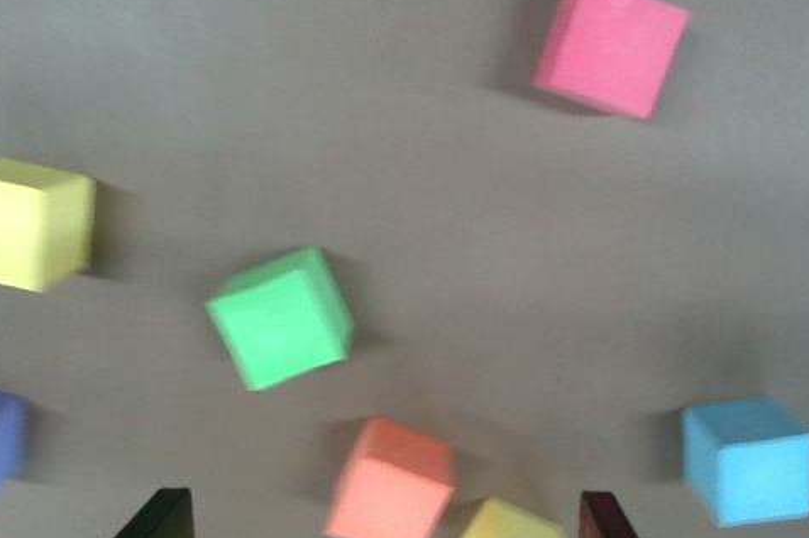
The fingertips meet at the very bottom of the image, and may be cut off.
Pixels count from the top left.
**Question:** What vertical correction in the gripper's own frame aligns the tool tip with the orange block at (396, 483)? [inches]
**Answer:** 3.6in down

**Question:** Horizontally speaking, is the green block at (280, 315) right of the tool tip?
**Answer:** nope

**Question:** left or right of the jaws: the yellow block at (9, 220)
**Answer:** left

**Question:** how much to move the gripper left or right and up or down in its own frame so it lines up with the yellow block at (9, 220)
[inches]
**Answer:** 9.0in to the left and 3.0in up

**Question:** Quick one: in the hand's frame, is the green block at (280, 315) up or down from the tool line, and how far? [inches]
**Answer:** 0.8in up

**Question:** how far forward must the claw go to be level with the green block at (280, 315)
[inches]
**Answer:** about 9.0in

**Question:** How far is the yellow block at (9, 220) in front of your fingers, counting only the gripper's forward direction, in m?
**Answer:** about 0.215m

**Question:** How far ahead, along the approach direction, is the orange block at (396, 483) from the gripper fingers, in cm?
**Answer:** about 25.1cm

